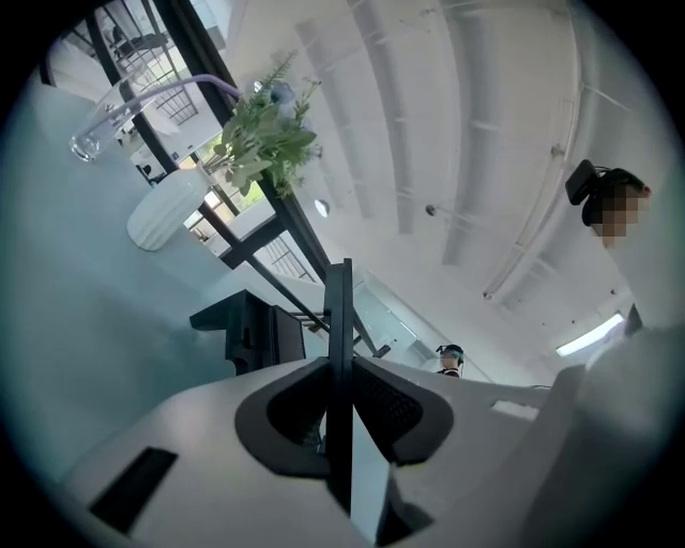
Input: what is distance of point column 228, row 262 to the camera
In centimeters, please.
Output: 45.6 cm
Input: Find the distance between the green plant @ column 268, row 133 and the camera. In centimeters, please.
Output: 17.3 cm
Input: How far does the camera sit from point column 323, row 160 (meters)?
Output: 4.093 m
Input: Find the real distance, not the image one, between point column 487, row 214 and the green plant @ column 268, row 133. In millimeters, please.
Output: 3081 mm
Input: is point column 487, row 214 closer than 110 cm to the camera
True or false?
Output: False
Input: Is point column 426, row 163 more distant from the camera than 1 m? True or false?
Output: True
